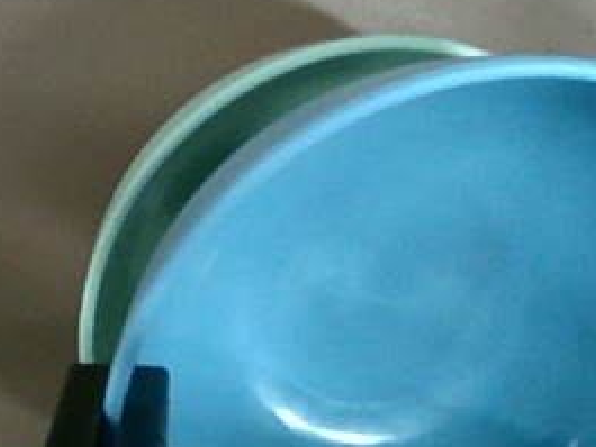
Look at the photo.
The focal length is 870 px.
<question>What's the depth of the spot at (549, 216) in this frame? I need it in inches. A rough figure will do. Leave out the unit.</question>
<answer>7</answer>
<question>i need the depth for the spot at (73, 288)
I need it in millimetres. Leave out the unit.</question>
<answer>240</answer>
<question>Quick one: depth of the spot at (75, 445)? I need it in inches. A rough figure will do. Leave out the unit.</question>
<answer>5</answer>
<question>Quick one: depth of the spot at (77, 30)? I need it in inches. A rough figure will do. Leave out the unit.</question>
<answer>8</answer>
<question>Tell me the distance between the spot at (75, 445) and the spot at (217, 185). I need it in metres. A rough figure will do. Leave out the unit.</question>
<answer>0.04</answer>
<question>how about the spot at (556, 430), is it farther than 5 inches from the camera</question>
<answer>Yes.</answer>
